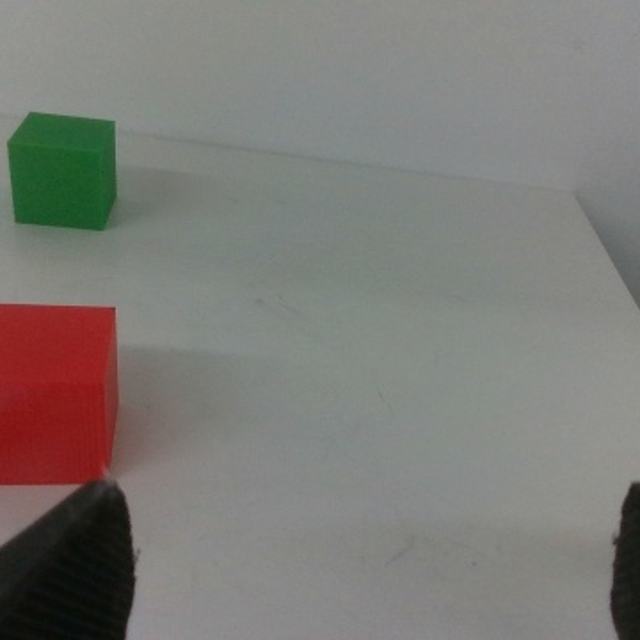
Q: If the two objects were slid sideways until they lined up along the camera's line of sight, which would block the other from view, the red cube at pixel (38, 392) or the green cube at pixel (63, 169)?
A: the red cube
Q: If a printed copy of the photo were rotated by 180 degrees twice, where would the red cube at pixel (38, 392) be, right or left?
A: left
Q: Cropping away the upper part of the picture bit by bit, which of the red cube at pixel (38, 392) or the green cube at pixel (63, 169) is the last to remain?
A: the red cube
Q: Hooking the green cube at pixel (63, 169) and towing it leftward across the picture would take it which way, toward the centre or away from the centre?
A: away from the centre
